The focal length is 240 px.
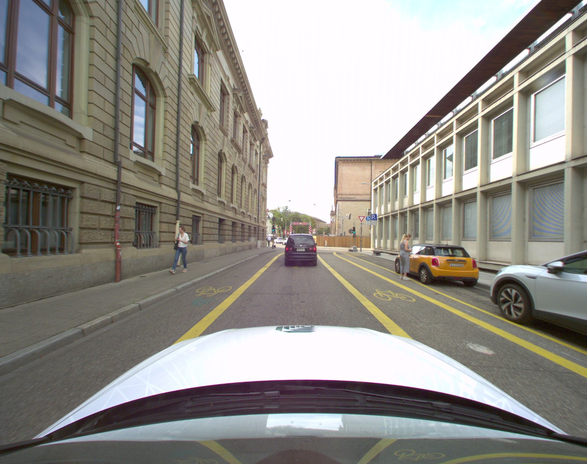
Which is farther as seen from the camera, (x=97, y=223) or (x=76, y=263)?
(x=97, y=223)

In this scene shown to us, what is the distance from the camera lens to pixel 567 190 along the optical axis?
801 centimetres

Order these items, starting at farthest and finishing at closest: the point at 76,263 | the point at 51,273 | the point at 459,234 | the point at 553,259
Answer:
the point at 459,234, the point at 76,263, the point at 51,273, the point at 553,259

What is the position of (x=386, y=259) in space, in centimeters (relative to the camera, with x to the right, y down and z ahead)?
(704, 209, 1805)

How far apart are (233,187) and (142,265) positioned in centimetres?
1416

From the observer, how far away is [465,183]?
13.5 m

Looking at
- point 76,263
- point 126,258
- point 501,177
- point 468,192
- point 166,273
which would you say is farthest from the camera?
point 468,192

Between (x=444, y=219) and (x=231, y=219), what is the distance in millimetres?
15377

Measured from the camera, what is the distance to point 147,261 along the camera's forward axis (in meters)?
8.49

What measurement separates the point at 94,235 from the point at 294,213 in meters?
73.4

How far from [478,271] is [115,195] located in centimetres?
1185

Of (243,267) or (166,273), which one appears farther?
(243,267)

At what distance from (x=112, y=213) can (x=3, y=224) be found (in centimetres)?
260

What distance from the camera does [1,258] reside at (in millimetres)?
4308

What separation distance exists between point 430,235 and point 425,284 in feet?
34.4

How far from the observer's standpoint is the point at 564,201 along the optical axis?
806cm

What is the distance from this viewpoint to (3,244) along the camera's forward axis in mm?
4387

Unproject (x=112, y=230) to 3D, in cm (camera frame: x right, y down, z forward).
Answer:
(-541, -3, 707)

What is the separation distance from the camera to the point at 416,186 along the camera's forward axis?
63.7 ft

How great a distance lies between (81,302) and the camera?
4924 mm

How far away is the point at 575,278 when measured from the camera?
3.61 metres

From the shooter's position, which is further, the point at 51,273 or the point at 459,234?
the point at 459,234

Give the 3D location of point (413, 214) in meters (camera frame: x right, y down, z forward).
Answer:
(9.84, -1.37, 19.60)
